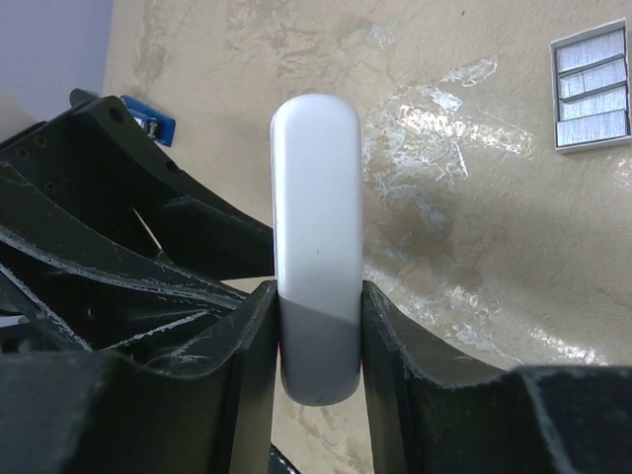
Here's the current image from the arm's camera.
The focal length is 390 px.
Give your best guess for how wide the white bar seen at (317, 138) is. Answer in a sentence.
Measured across, the white bar seen at (317, 138) comes to 3 centimeters.

Length of the white bar seen at (317, 138) (longest side)? Answer in a sentence.
The physical length of the white bar seen at (317, 138) comes to roughly 10 centimeters.

Could you estimate how far the white bar seen at (317, 138) is from the camera? Answer in a sentence.
Seen from the camera, the white bar seen at (317, 138) lies at a depth of 12 centimeters.

